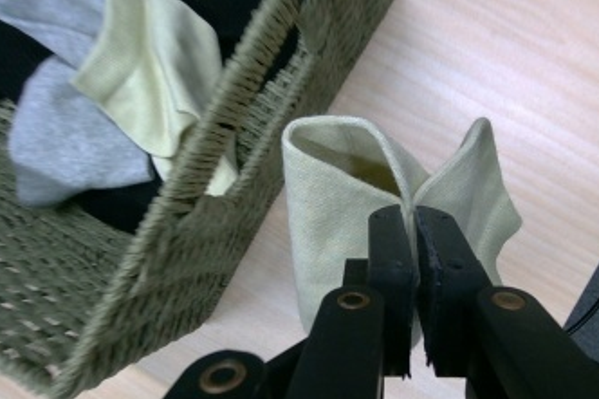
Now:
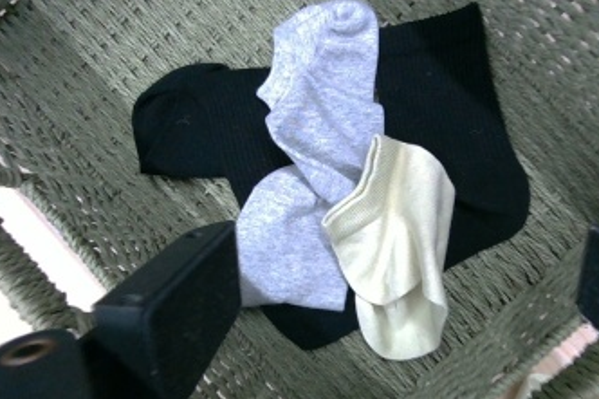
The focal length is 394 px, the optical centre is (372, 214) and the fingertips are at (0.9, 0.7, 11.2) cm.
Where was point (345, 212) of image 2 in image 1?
[92, 66]
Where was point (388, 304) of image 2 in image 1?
[176, 151]
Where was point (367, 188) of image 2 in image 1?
[105, 38]
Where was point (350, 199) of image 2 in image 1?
[95, 53]
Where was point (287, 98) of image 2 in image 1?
out of view
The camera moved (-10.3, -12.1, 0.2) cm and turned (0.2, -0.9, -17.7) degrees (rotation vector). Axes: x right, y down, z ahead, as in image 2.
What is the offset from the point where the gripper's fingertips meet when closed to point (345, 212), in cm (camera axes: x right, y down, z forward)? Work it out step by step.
Match in image 1: (92, 66)
Lens distortion: small
Without the rotation = (92, 66) rotated by (-0.2, 0.9, 17.7) degrees = (159, -7)
Parallax in y = -7 - 212 = -219 px
Pixels from centre = -7 - 214 = -221 px
Depth = (focal length * move down - pixels from centre * move ahead) / parallax = (394 * (-12.1) - (-221) * 0.2) / (-219) = (-4767.4 - (-44.2)) / (-219) = -4723.2 / (-219) = 21.6 cm
Right of the camera = (x - centre x) * depth / focal length = (345 - 372) * 21.6 / 394 = -1.5 cm
Down from the camera = (y - centre y) * depth / focal length = (212 - 214) * 21.6 / 394 = -0.1 cm
From the fingertips = (right, down, depth) - fingertips = (-1.5, -0.1, 21.6) - (0.9, 0.7, 11.2) = (-2.4, -0.8, 10.4) cm
Between the fingers? no
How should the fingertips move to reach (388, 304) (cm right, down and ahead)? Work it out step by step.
Match in image 1: (176, 151)
Lens distortion: small
Without the rotation = (176, 151) rotated by (-0.2, 0.9, 17.7) degrees = (212, 98)
Parallax in y = 98 - 304 = -206 px
Pixels from centre = 98 - 214 = -116 px
Depth = (focal length * move down - pixels from centre * move ahead) / parallax = (394 * (-12.1) - (-116) * 0.2) / (-206) = (-4767.4 - (-23.2)) / (-206) = -4744.2 / (-206) = 23.0 cm
Right of the camera = (x - centre x) * depth / focal length = (388 - 372) * 23.0 / 394 = 0.9 cm
Down from the camera = (y - centre y) * depth / focal length = (304 - 214) * 23.0 / 394 = 5.3 cm
From the fingertips = (right, down, depth) - fingertips = (0.9, 5.3, 23.0) - (0.9, 0.7, 11.2) = (0.0, 4.6, 11.8) cm
Between the fingers? no
